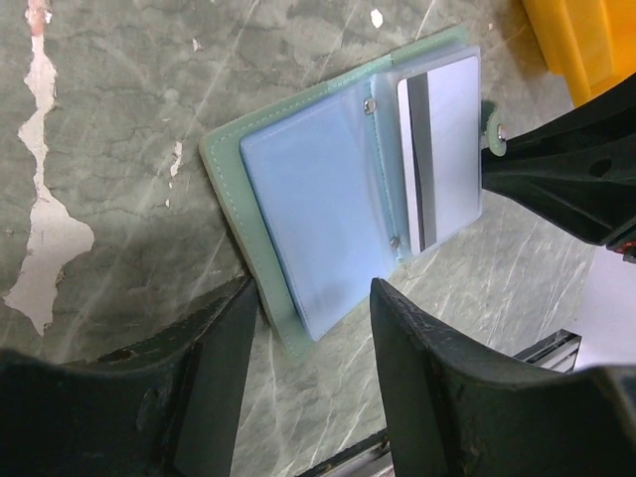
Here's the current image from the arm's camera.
The depth of the point at <475, 177> is 20.9 centimeters.
The point at <592, 344> appears at a camera distance of 55.6 centimeters.
The point at <594, 136> has a depth from the camera of 17.7 centimeters.
From where the picture was taken, the point at <596, 304> is about 53.9 centimeters away.
Measured from the camera, the point at <254, 242> is 14.5 centimeters away.
The distance between the lens and the point at <405, 136> is 17.0 centimeters.
The camera is separated from the point at <570, 351> by 54.6 centimeters.
